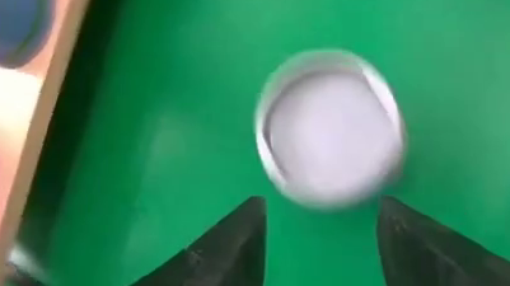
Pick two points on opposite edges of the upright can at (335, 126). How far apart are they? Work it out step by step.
Physical size: about 6.0 cm
Edge pixels: (258, 152), (397, 106)
Size in pixels = sqrt((397 - 258)^2 + (152 - 106)^2) = 146 px
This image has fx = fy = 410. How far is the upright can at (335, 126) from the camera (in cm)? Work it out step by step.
Distance = focal length * physical size / size in pixels = 410 * 6.0 / 146 = 16.8 cm
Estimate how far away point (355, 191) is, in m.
0.165
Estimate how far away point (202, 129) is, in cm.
23.4
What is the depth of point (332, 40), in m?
0.212
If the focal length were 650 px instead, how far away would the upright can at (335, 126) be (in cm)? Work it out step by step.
Distance = focal length * physical size / size in pixels = 650 * 6.0 / 146 = 26.7 cm
